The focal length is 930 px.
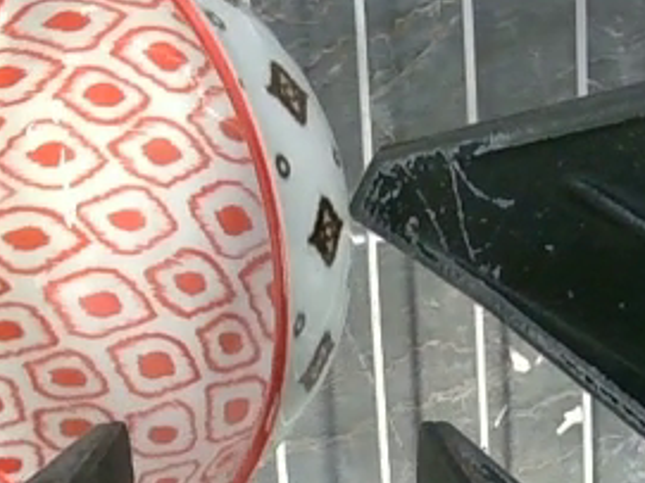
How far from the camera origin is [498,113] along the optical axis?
27.1 centimetres

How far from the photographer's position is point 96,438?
133mm

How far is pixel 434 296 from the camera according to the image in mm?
276

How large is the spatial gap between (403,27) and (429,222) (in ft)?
0.424

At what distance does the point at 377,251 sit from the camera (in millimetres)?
273

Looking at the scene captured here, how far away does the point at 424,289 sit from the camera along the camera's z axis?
275 mm

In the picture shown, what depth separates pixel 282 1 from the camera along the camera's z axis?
0.265 meters

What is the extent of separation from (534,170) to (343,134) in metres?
0.130

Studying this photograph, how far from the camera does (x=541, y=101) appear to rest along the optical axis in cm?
27.2

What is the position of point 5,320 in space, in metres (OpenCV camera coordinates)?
(-0.058, 0.014, 0.166)

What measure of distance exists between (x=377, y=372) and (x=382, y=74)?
0.086 meters

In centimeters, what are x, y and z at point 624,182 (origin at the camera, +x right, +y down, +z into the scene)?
(4.4, -0.8, 13.8)

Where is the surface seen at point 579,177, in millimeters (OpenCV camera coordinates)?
(38, -9, 141)

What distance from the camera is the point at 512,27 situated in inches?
10.61

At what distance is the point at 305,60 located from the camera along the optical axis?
267 mm
